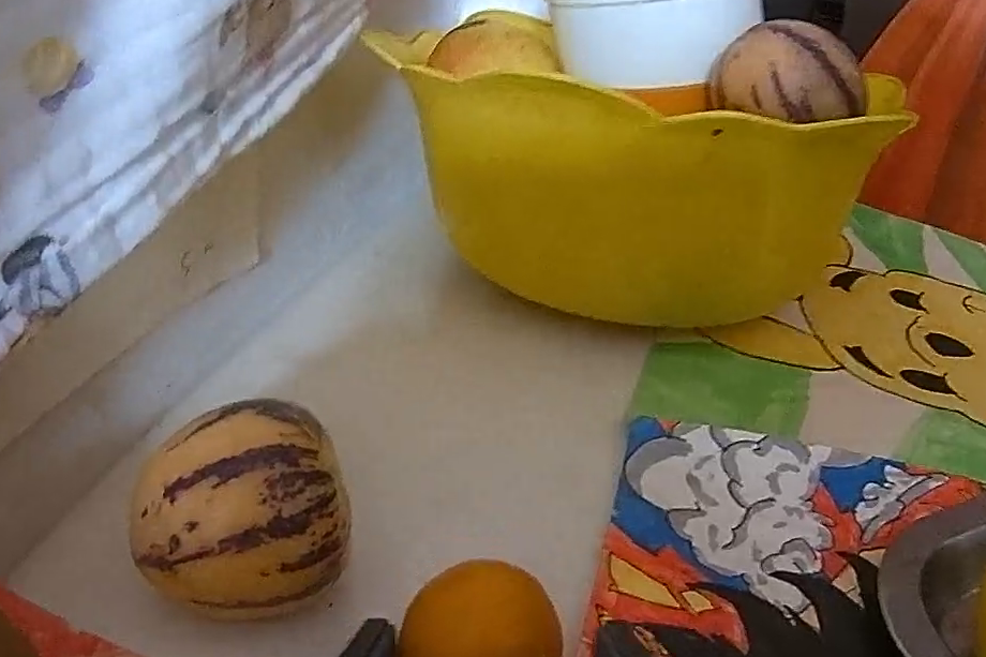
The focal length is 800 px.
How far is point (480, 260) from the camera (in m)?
0.290
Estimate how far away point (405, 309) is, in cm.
29.6
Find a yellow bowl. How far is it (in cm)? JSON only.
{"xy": [597, 206], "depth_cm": 24.4}
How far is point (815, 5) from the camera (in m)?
0.528
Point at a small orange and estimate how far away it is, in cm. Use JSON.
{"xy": [478, 637], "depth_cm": 14.6}
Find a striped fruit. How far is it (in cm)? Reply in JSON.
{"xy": [240, 511], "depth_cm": 15.2}
